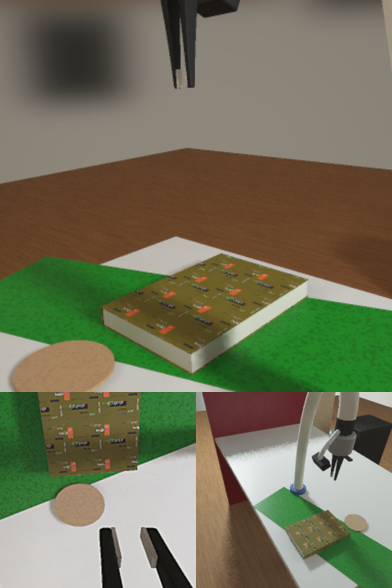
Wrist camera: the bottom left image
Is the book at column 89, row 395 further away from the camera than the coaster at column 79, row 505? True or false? False.
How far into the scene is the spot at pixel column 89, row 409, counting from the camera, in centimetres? Approx. 32.7 cm.
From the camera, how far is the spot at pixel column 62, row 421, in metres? Approx. 0.331 m.
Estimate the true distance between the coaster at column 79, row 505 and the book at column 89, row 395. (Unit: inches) Approx. 8.4 in.
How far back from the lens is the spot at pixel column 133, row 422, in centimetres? Approx. 34.5 cm.
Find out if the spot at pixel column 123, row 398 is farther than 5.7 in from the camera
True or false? True.
